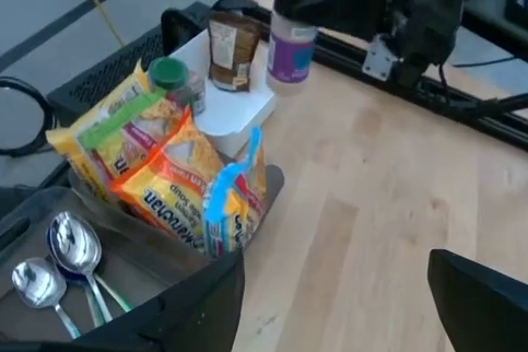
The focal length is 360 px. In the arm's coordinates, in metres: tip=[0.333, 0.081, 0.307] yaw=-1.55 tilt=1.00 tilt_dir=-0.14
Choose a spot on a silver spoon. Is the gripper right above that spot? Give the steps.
Silver spoon: at (37, 279)
Where the gripper would land: below the picture
Offset right in the picture ≈ -0.208 m
Offset up in the picture ≈ 0.092 m
Picture right, in the arm's axes = (cos(yaw), sin(yaw)) = (cos(-1.55), sin(-1.55)) = (0.021, -1.000)
Picture up, in the arm's axes = (-sin(yaw), cos(yaw)) = (1.000, 0.021)
Move = offset right * picture right + offset up * picture up = -0.208 * (0.021, -1.000) + 0.092 * (1.000, 0.021) = (0.088, 0.210) m
Goal = tip + move = (0.333, 0.081) + (0.088, 0.210) = (0.421, 0.291) m
Distance to move = sqrt(0.088^2 + 0.210^2) = 0.228 m
Lined up (within 0.02 m)? 0.228 >= 0.02, so no
